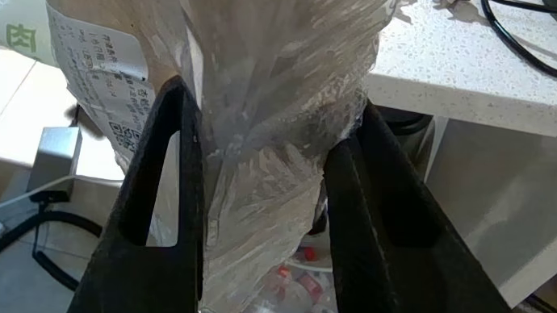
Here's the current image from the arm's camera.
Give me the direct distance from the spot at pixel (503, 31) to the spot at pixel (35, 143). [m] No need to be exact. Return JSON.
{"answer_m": 1.19}

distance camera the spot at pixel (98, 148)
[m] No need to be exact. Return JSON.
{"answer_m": 1.34}

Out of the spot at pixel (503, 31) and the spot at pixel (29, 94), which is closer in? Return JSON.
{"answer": "spot at pixel (503, 31)"}

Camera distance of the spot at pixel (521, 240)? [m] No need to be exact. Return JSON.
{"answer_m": 0.69}

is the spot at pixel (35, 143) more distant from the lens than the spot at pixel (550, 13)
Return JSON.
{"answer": true}

